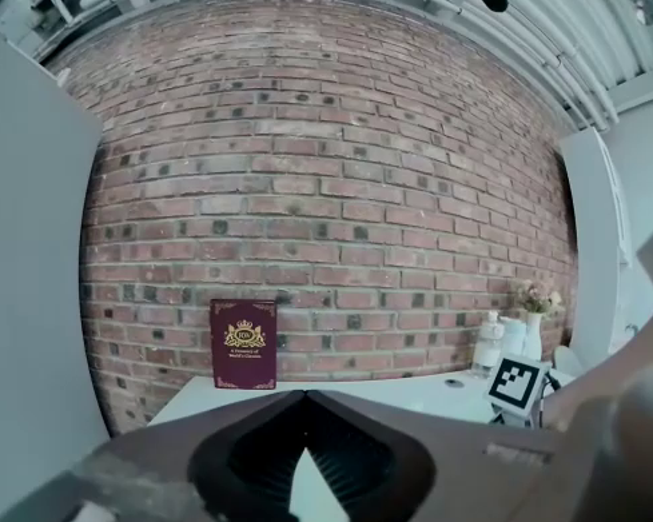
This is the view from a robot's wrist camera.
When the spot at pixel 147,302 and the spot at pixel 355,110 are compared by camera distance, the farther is the spot at pixel 355,110.
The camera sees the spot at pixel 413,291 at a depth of 0.546 meters.
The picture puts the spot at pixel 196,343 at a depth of 0.423 meters.
